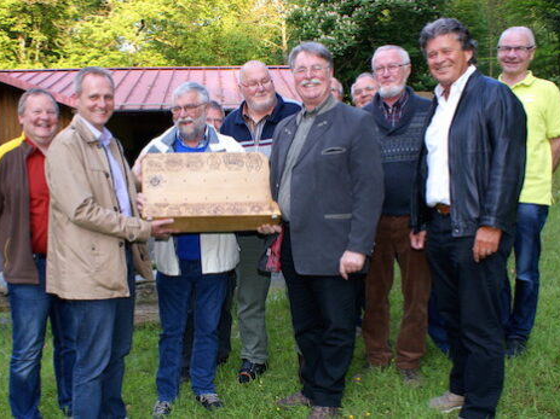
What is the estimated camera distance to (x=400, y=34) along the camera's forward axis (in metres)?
23.3

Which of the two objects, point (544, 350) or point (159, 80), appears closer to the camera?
point (544, 350)

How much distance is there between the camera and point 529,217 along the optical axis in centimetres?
441

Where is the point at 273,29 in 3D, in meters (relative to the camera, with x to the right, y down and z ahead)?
(-0.34, -9.79, 32.05)

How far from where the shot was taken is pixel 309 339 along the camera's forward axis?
3801mm

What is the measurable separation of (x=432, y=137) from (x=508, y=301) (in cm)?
179

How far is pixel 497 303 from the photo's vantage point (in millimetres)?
3270

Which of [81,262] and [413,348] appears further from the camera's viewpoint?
[413,348]

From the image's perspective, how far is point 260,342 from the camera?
4.58 meters

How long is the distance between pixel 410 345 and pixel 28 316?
257cm

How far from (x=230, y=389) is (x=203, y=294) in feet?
2.59

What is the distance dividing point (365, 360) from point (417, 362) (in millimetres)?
458

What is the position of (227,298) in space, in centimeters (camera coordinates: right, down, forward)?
(-41, 71, 468)

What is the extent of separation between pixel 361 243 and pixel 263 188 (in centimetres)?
71

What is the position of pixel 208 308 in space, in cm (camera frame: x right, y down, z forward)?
(-48, 66, 393)

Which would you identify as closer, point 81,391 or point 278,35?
point 81,391

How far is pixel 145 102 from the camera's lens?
13.8 m

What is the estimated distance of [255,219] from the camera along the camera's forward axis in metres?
3.46

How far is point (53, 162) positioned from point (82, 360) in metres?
1.08

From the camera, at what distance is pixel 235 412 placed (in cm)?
383

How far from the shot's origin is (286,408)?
12.7ft

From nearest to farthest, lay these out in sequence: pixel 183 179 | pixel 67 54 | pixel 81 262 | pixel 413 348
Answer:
pixel 81 262
pixel 183 179
pixel 413 348
pixel 67 54

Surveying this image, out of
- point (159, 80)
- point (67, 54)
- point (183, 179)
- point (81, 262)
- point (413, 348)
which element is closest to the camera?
point (81, 262)
